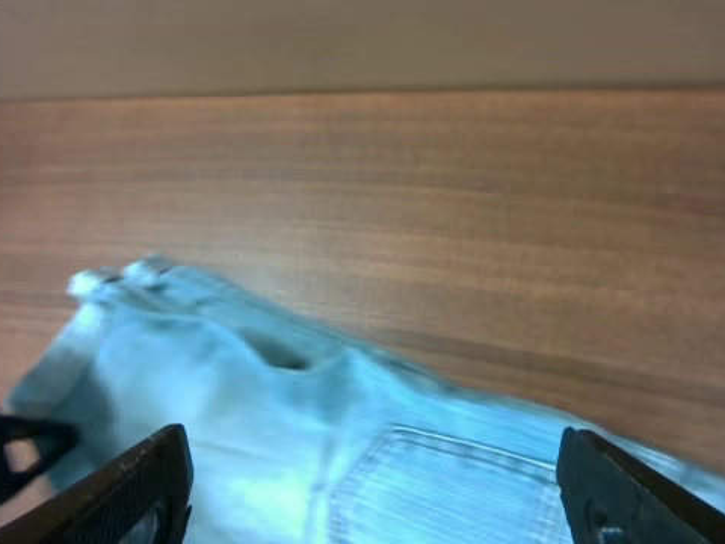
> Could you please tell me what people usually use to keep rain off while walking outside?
An umbrella
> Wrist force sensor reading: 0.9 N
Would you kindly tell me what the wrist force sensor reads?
The wrist force sensor reads 0.9 N.
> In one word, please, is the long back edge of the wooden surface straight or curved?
Straight
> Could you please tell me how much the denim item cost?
I can't tell its price from the photo.
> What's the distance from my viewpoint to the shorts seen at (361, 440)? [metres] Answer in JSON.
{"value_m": 0.357}
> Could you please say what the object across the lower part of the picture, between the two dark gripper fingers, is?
It is a piece of light blue denim clothing with a stitched pocket.
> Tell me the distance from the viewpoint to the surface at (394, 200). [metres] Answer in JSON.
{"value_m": 0.409}
